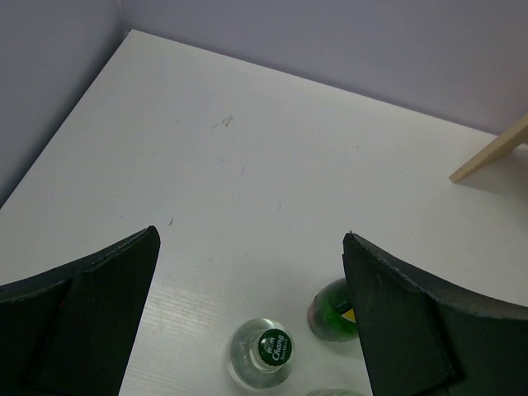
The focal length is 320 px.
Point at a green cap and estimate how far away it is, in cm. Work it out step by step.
Pixel: (274, 342)
Edge pixels: (258, 347), (291, 347)
Size in the image = 291 - 258 = 33 px
Physical size ~ 2.6 cm
Distance = focal length * physical size / size in the image = 320 * 2.6 / 33 = 25.2 cm
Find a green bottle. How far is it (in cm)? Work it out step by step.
Pixel: (331, 313)
Edge pixels: (323, 289), (337, 341)
Size in the image = sqrt((337 - 323)**2 + (341 - 289)**2) = 54 px
Physical size ~ 6.2 cm
Distance = focal length * physical size / size in the image = 320 * 6.2 / 54 = 36.7 cm
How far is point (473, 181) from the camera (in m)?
0.61
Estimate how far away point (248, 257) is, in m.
0.46
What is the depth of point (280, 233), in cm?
48.5
